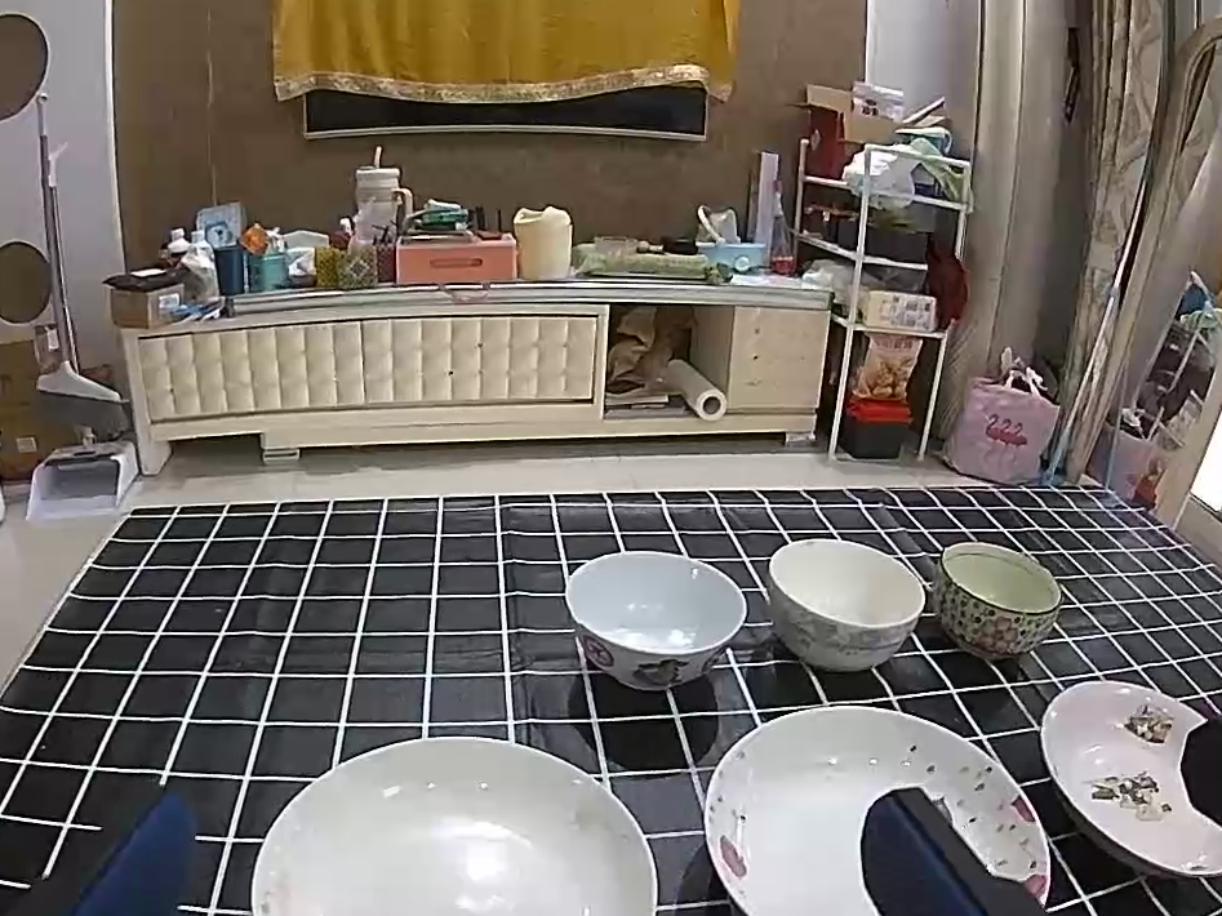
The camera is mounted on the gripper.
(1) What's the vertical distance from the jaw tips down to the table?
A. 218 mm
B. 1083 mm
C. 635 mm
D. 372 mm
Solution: A
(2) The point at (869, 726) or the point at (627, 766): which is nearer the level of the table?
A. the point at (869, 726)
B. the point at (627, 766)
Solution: B
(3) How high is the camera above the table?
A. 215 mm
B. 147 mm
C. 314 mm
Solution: C
